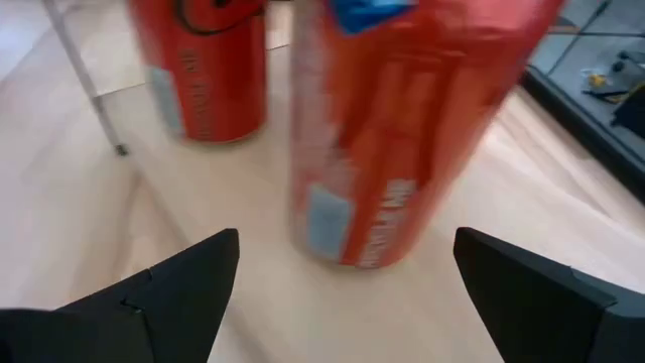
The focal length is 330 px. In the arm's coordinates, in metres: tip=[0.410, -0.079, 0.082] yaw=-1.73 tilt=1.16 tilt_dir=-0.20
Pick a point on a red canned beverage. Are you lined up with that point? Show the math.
Red canned beverage: at (200, 34)
Going straight down, the gripper lands at: (336, 299)
Error right in the picture ≈ -0.068 m
Error up in the picture ≈ 0.080 m
Picture right, in the arm's axes = (cos(yaw), sin(yaw)) = (cos(-1.73), sin(-1.73)) = (-0.159, -0.987)
Picture up, in the arm's axes = (-sin(yaw), cos(yaw)) = (0.987, -0.159)
Move = error right × picture right + error up × picture up = -0.068 × (-0.159, -0.987) + 0.080 × (0.987, -0.159) = (0.090, 0.054) m
Target = tip + move = (0.410, -0.079) + (0.090, 0.054) = (0.500, -0.025) m
Distance to move = √(0.090² + 0.054²) = 0.105 m
Lined up (within 0.02 m)? 0.105 ≥ 0.02, so no
